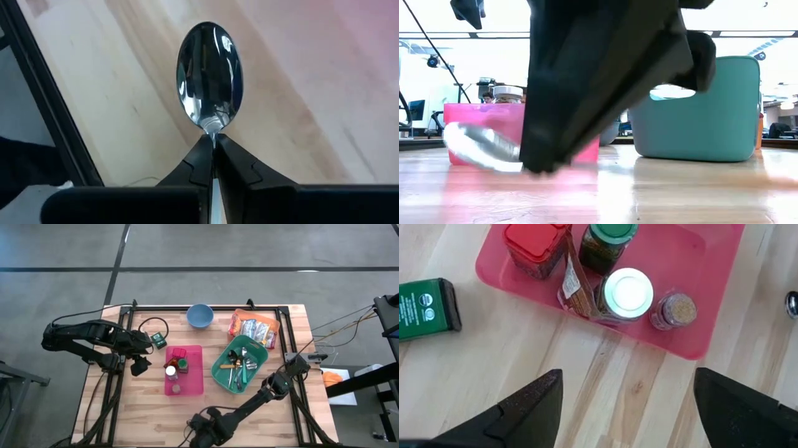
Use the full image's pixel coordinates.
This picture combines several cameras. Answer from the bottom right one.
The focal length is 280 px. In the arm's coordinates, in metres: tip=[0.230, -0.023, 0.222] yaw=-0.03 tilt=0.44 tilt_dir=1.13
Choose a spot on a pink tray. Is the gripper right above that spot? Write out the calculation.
Pink tray: at (705, 233)
Where the gripper would land: (578, 357)
Gap right in the image ~ 0.168 m
Gap up in the image ~ 0.164 m
Image right, in the arm's axes = (cos(yaw), sin(yaw)) = (cos(-0.03), sin(-0.03)) = (1.000, -0.030)
Image up, in the arm's axes = (-sin(yaw), cos(yaw)) = (0.030, 1.000)
Move = gap right * image right + gap up * image up = 0.168 * (1.000, -0.030) + 0.164 * (0.030, 1.000) = (0.173, 0.159) m
New position = tip + move = (0.230, -0.023) + (0.173, 0.159) = (0.403, 0.136) m
Distance to move = sqrt(0.173**2 + 0.159**2) = 0.235 m
Lined up (within 0.02 m)? 0.235 >= 0.02, so no
